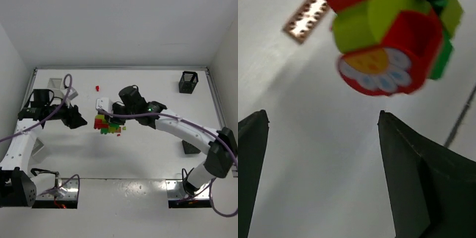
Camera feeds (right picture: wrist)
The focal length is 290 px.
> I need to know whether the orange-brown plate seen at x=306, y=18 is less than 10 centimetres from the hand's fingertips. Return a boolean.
False
